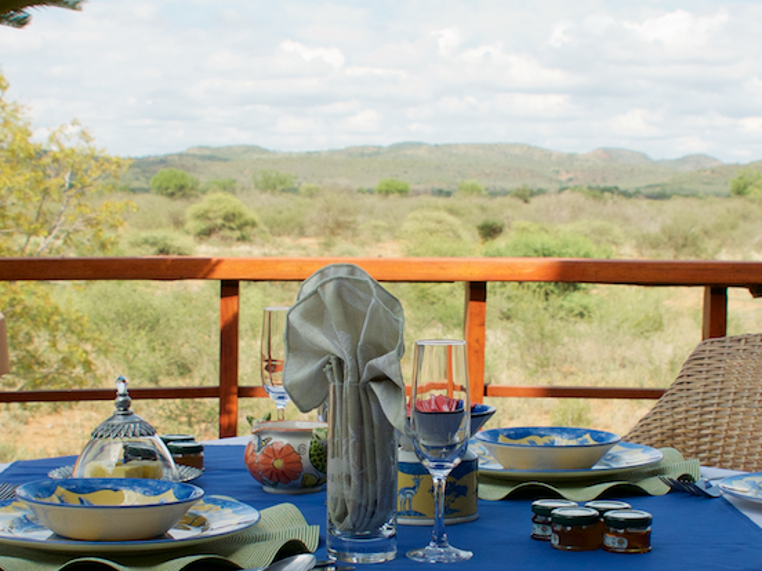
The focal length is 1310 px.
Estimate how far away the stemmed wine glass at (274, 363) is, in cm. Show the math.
Edges: (279, 306), (281, 420)
Actual size ~ 13.8 cm
Apparent size = sqrt((281 - 279)**2 + (420 - 306)**2) = 114 px
Distance from the camera = focal length * actual size / apparent size = 1310 * 13.8 / 114 = 158.6 cm
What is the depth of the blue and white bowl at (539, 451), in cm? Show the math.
Edges: (478, 439), (620, 439)
Actual size ~ 17.6 cm
Apparent size = 620 - 478 = 142 px
Distance from the camera = focal length * actual size / apparent size = 1310 * 17.6 / 142 = 162.4 cm
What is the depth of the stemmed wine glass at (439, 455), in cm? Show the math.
Edges: (438, 339), (441, 563)
Actual size ~ 21.1 cm
Apparent size = sqrt((441 - 438)**2 + (563 - 339)**2) = 224 px
Distance from the camera = focal length * actual size / apparent size = 1310 * 21.1 / 224 = 123.4 cm
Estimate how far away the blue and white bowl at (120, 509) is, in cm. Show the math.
Edges: (18, 496), (202, 496)
Actual size ~ 17.2 cm
Apparent size = 202 - 18 = 184 px
Distance from the camera = focal length * actual size / apparent size = 1310 * 17.2 / 184 = 122.5 cm
